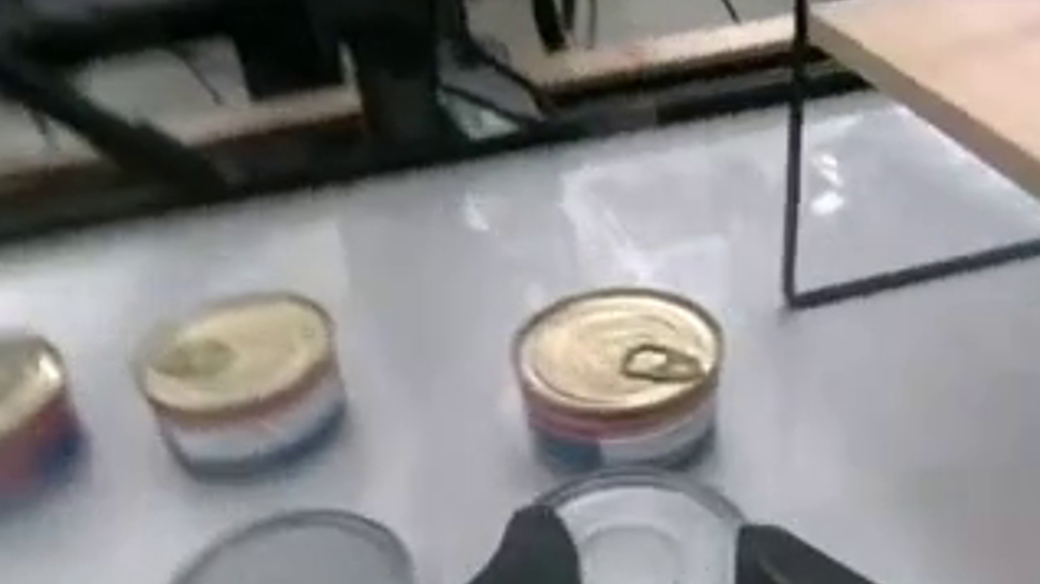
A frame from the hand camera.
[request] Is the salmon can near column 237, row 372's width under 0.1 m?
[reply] Yep.
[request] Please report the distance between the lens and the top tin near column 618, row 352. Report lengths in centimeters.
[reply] 43.5 cm.
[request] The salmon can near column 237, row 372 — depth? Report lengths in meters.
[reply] 0.454 m.
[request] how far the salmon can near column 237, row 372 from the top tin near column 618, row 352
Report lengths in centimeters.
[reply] 16.3 cm.
